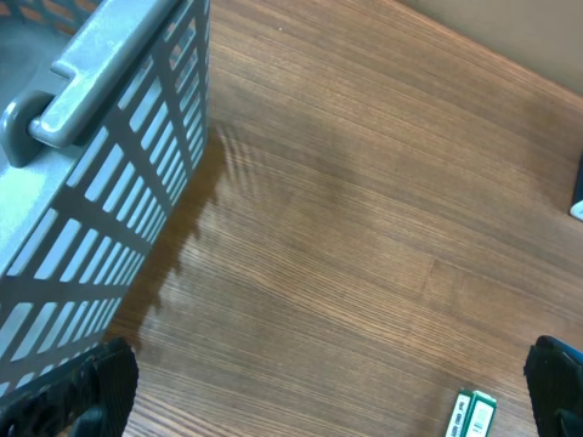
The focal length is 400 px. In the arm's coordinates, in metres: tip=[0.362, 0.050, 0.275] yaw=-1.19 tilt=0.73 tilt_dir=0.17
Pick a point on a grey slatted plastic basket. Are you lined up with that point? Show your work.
Grey slatted plastic basket: pixel (78, 73)
Spot straight below the gripper: (275, 330)
Gap right in the picture: about -0.070 m
Gap up in the picture: about 0.074 m
Picture right, in the arm's axes = (cos(yaw), sin(yaw)) = (cos(-1.19), sin(-1.19)) = (0.372, -0.928)
Picture up, in the arm's axes = (-sin(yaw), cos(yaw)) = (0.928, 0.372)
Move = gap right * picture right + gap up * picture up = -0.070 * (0.372, -0.928) + 0.074 * (0.928, 0.372) = (0.043, 0.092) m
Goal = tip + move = (0.362, 0.050) + (0.043, 0.092) = (0.405, 0.142) m
Distance to move = sqrt(0.043^2 + 0.092^2) = 0.102 m
Lined up (within 0.02 m)? 0.102 >= 0.02, so no
